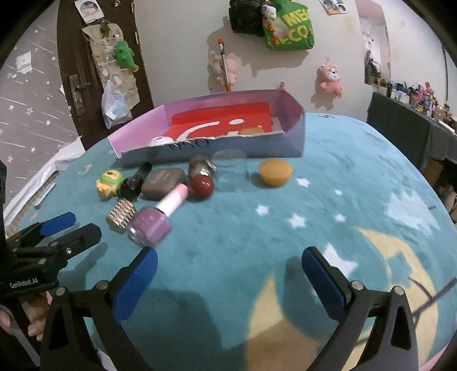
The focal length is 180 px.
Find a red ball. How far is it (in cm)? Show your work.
Location: (200, 186)
Opposite edges: (199, 199), (203, 175)
Size in the image = sqrt((203 - 199)^2 + (199 - 175)^2) = 24 px
True size: about 2.5 cm
Distance from the camera = focal length * true size / size in the image = 180 * 2.5 / 24 = 18.8 cm
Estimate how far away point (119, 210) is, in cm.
16.0
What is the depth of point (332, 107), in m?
1.048
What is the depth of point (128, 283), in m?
0.069
